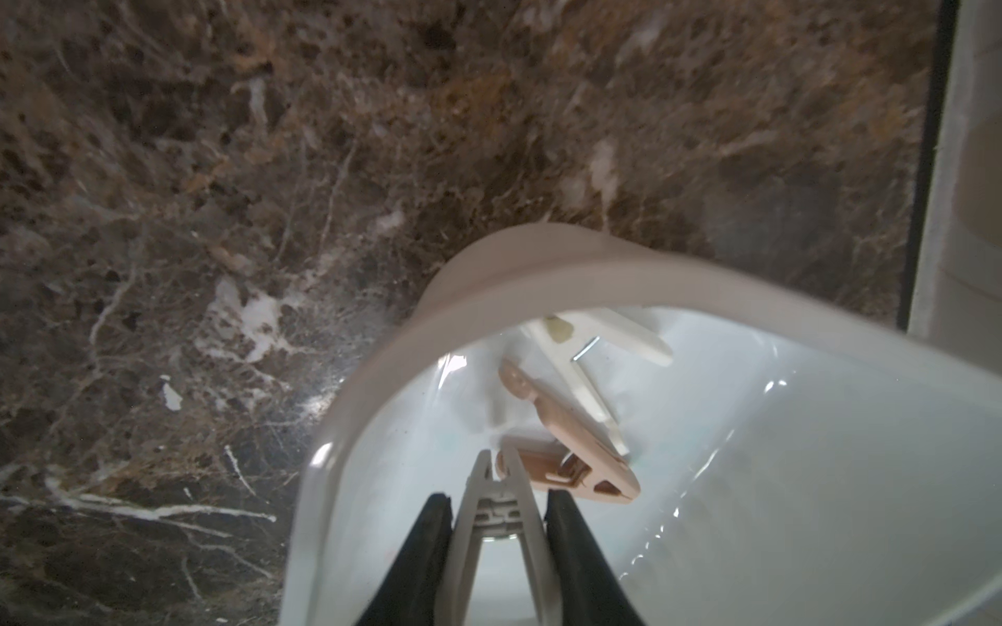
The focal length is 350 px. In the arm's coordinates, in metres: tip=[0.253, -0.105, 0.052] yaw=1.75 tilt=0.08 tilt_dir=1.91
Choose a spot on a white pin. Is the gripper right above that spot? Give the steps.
White pin: at (623, 337)
Spot straight below the gripper: (494, 406)
Error right in the picture: about 0.040 m
Error up in the picture: about 0.033 m
Picture right, in the arm's axes = (cos(yaw), sin(yaw)) = (cos(1.75), sin(1.75)) = (-0.178, 0.984)
Picture up, in the arm's axes = (-sin(yaw), cos(yaw)) = (-0.984, -0.178)
Move = error right * picture right + error up * picture up = 0.040 * (-0.178, 0.984) + 0.033 * (-0.984, -0.178) = (-0.040, 0.033) m
New position = tip + move = (0.253, -0.105) + (-0.040, 0.033) = (0.213, -0.072) m
Length of the move = sqrt((-0.040)^2 + 0.033^2) = 0.052 m
Lined up (within 0.02 m)? 0.052 >= 0.02, so no
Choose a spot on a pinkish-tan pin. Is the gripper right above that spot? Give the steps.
Pinkish-tan pin: at (569, 434)
Spot straight below the gripper: (494, 406)
Error right in the picture: about 0.027 m
Error up in the picture: about -0.005 m
Picture right, in the arm's axes = (cos(yaw), sin(yaw)) = (cos(1.75), sin(1.75)) = (-0.178, 0.984)
Picture up, in the arm's axes = (-sin(yaw), cos(yaw)) = (-0.984, -0.178)
Move = error right * picture right + error up * picture up = 0.027 * (-0.178, 0.984) + (-0.005) * (-0.984, -0.178) = (0.000, 0.027) m
New position = tip + move = (0.253, -0.105) + (0.000, 0.027) = (0.253, -0.078) m
Length of the move = sqrt(0.000^2 + 0.027^2) = 0.027 m
Lined up (within 0.02 m)? 0.027 >= 0.02, so no
